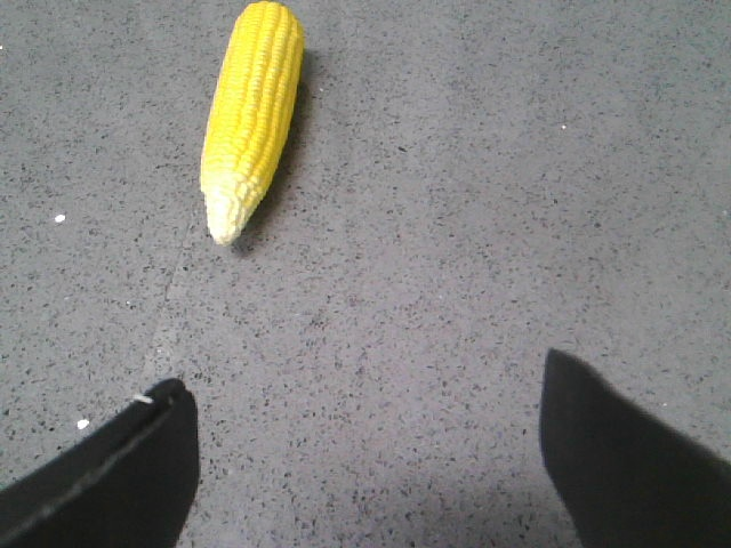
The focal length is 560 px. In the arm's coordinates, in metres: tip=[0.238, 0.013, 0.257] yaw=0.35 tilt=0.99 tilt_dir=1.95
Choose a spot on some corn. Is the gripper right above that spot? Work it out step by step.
Corn: at (252, 107)
Going straight down, the gripper lands at: (396, 546)
Gap right in the image ≈ -0.070 m
Gap up in the image ≈ 0.219 m
Image right, in the arm's axes = (cos(yaw), sin(yaw)) = (cos(0.35), sin(0.35)) = (0.939, 0.343)
Image up, in the arm's axes = (-sin(yaw), cos(yaw)) = (-0.343, 0.939)
Move = gap right × image right + gap up × image up = -0.070 × (0.939, 0.343) + 0.219 × (-0.343, 0.939) = (-0.141, 0.182) m
Goal = tip + move = (0.238, 0.013) + (-0.141, 0.182) = (0.097, 0.195) m
Distance to move = √((-0.141)² + 0.182²) = 0.230 m
Lined up (within 0.02 m)? 0.230 ≥ 0.02, so no
